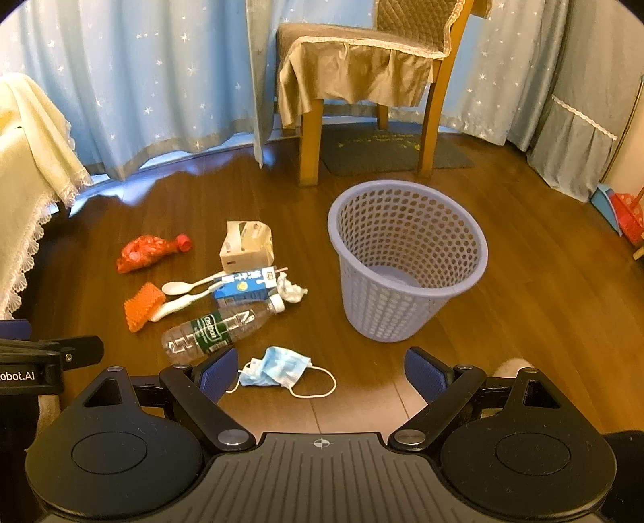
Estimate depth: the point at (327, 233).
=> about 69.4 cm
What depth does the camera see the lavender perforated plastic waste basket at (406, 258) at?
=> about 54.9 cm
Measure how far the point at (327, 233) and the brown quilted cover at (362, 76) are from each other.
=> about 38.0 cm
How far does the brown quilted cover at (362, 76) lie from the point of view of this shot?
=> about 55.3 cm
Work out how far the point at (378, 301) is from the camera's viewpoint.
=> about 40.3 cm
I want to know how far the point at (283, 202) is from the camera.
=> about 76.0 cm
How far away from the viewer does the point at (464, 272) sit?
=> about 43.1 cm
